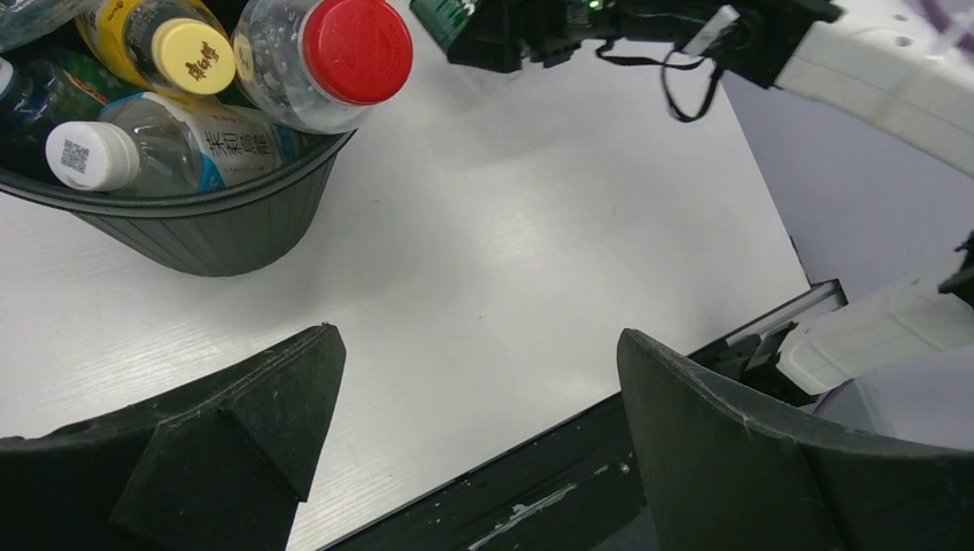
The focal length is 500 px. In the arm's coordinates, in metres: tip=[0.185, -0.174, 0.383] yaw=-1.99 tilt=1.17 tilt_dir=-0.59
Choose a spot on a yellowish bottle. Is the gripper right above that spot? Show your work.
Yellowish bottle: pixel (156, 40)
Where the gripper would land: (351, 384)
Error right in the picture ≈ -0.118 m
Error up in the picture ≈ 0.127 m
Picture right, in the arm's axes = (cos(yaw), sin(yaw)) = (cos(-1.99), sin(-1.99)) = (-0.407, -0.913)
Picture up, in the arm's axes = (-sin(yaw), cos(yaw)) = (0.913, -0.407)
Move = error right × picture right + error up × picture up = -0.118 × (-0.407, -0.913) + 0.127 × (0.913, -0.407) = (0.164, 0.056) m
Target = tip + move = (0.185, -0.174) + (0.164, 0.056) = (0.349, -0.118) m
Distance to move = √(0.164² + 0.056²) = 0.173 m
Lined up (within 0.02 m)? 0.173 ≥ 0.02, so no
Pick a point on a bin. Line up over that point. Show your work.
Bin: pixel (214, 234)
Where the gripper would land: (351, 384)
Error right in the picture ≈ -0.106 m
Error up in the picture ≈ 0.080 m
Picture right, in the arm's axes = (cos(yaw), sin(yaw)) = (cos(-1.99), sin(-1.99)) = (-0.407, -0.913)
Picture up, in the arm's axes = (-sin(yaw), cos(yaw)) = (0.913, -0.407)
Move = error right × picture right + error up × picture up = -0.106 × (-0.407, -0.913) + 0.080 × (0.913, -0.407) = (0.116, 0.064) m
Target = tip + move = (0.185, -0.174) + (0.116, 0.064) = (0.301, -0.110) m
Distance to move = √(0.116² + 0.064²) = 0.132 m
Already lined up (within 0.02 m)? 0.132 ≥ 0.02, so no
